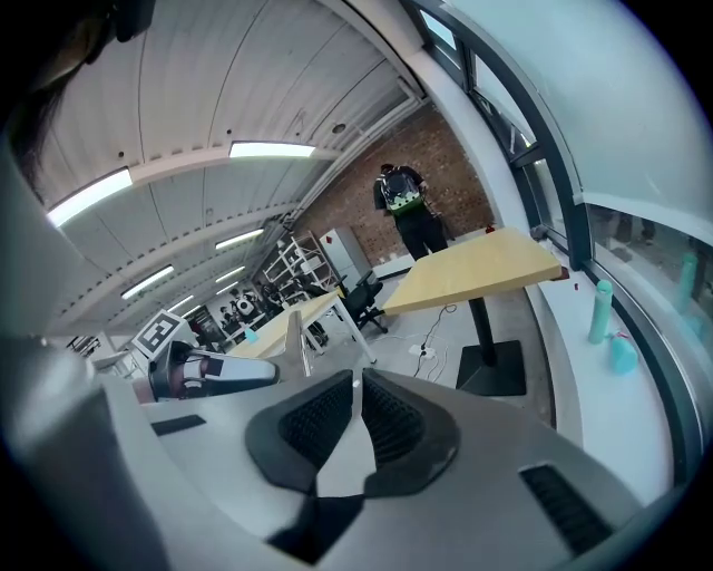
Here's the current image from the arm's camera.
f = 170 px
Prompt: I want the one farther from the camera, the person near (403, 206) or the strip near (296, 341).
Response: person

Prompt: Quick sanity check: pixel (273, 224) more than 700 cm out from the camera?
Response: no

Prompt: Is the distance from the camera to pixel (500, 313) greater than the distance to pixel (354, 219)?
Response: no

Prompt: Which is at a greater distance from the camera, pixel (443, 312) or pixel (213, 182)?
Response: pixel (213, 182)

